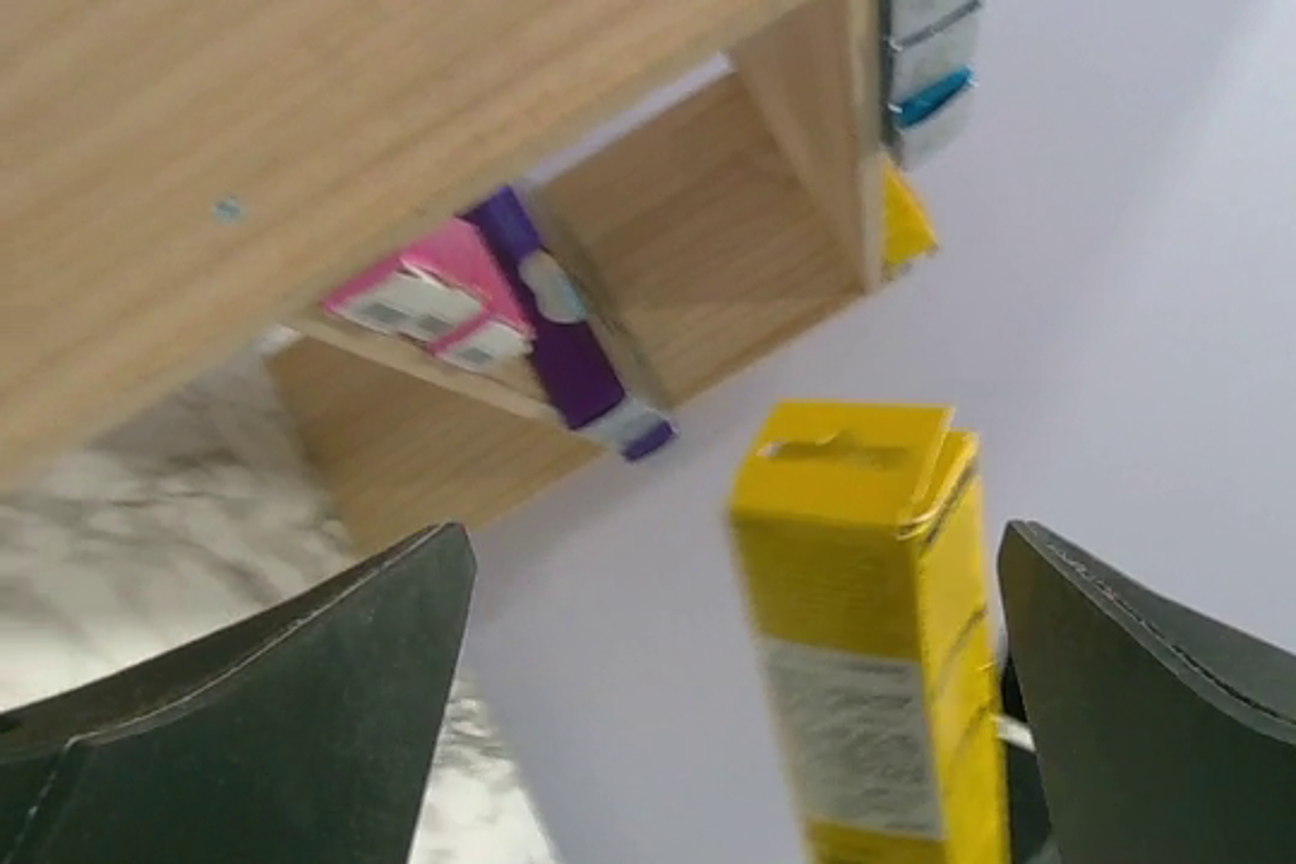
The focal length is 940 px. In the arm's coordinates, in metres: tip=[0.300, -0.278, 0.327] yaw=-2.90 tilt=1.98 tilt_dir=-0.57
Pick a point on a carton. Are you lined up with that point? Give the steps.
Carton: pixel (870, 682)
Spot straight below the gripper: (734, 547)
Error right in the picture ≈ 0.036 m
Error up in the picture ≈ 0.021 m, after correcting for the viewing angle (in raw pixels, the point is below the landing spot)
Picture right, in the arm's axes = (cos(yaw), sin(yaw)) = (cos(-2.90), sin(-2.90)) = (-0.971, -0.239)
Picture up, in the arm's axes = (-sin(yaw), cos(yaw)) = (0.239, -0.971)
Move = error right × picture right + error up × picture up = 0.036 × (-0.971, -0.239) + 0.021 × (0.239, -0.971) = (-0.030, -0.029) m
Target = tip + move = (0.300, -0.278) + (-0.030, -0.029) = (0.270, -0.307) m
Distance to move = √((-0.030)² + (-0.029)²) = 0.042 m
Lined up (within 0.02 m)? 0.042 ≥ 0.02, so no
